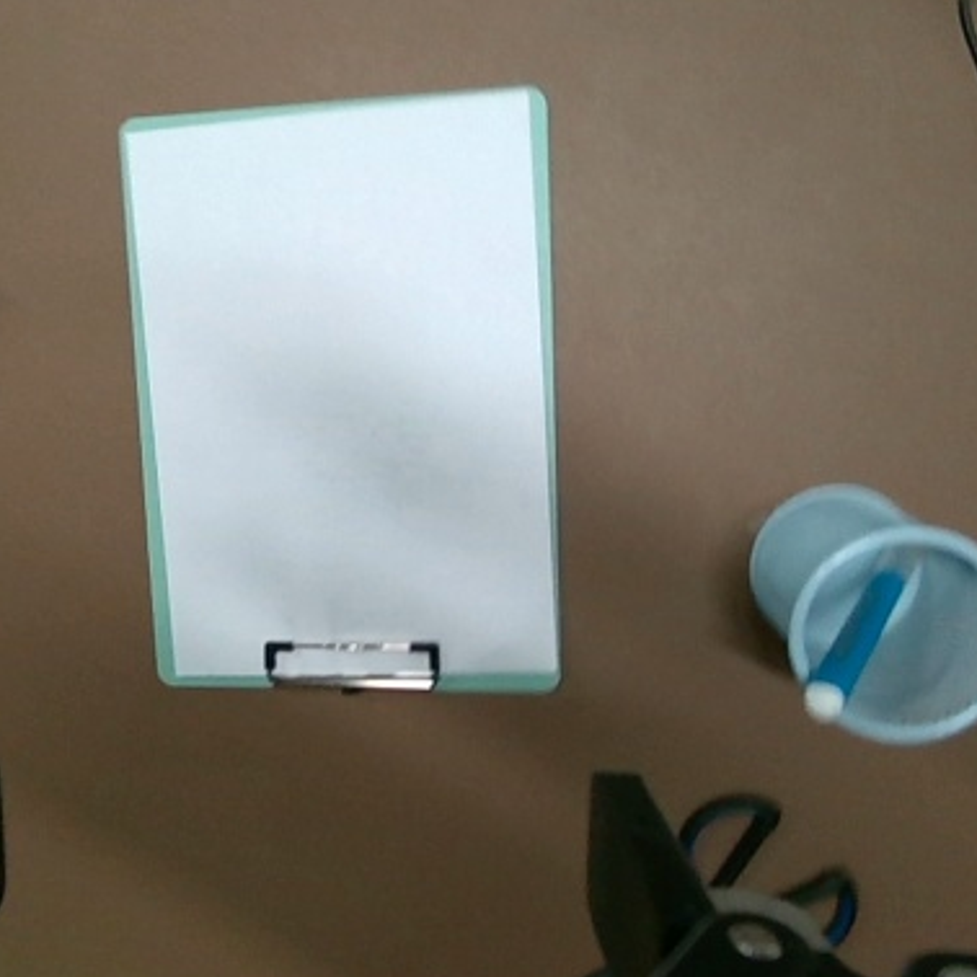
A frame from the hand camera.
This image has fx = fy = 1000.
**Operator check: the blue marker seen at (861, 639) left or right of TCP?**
right

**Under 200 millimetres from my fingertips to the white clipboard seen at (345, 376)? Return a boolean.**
false

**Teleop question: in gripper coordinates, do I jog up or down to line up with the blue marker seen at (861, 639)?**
down

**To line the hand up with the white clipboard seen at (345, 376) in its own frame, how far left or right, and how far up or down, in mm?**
right 1 millimetre, then up 46 millimetres

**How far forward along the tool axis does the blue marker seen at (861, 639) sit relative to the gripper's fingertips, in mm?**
approx. 248 millimetres

